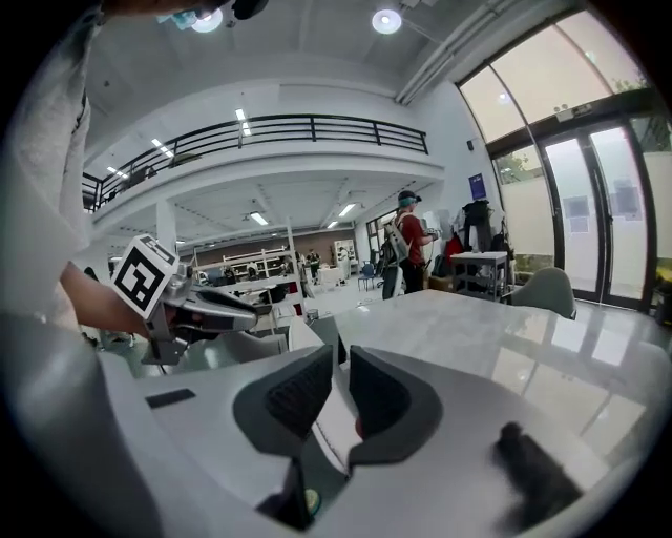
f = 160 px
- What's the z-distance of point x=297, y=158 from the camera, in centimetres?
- about 210.1cm
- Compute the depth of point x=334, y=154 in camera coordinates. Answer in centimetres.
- about 224.1cm
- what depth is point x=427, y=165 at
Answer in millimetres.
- about 2730mm
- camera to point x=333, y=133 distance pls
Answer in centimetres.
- about 242.3cm
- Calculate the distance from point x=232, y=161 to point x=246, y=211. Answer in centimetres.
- about 224.4cm
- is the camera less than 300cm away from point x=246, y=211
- no
